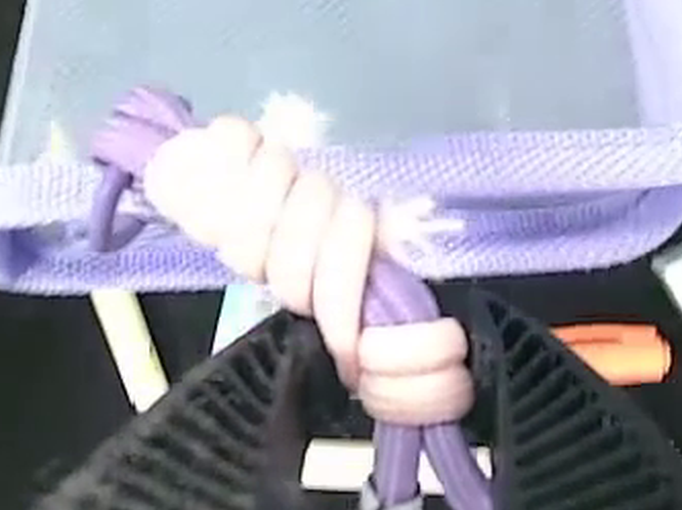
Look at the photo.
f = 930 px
So how far away from us is the point at (451, 375) in this picture?
Answer: 12.2 cm
Find which of the orange marker at pixel (613, 355) and the point at (211, 390) lies farther from the camera.
Answer: the orange marker at pixel (613, 355)
the depth at the point at (478, 367)?
Answer: 12.2 cm
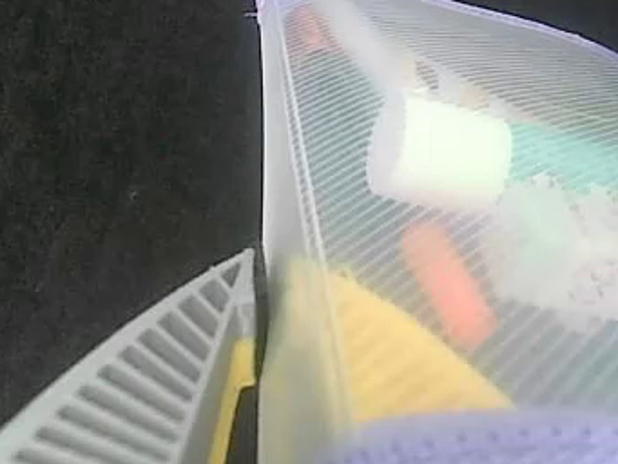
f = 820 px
So how far away from us is the point at (189, 238) in this picture?
Answer: 27.0 cm
Find which of the point at (160, 348) and the point at (200, 102) lies farther from the camera.
Answer: the point at (200, 102)
the depth at the point at (220, 354)?
Answer: 11.9 cm
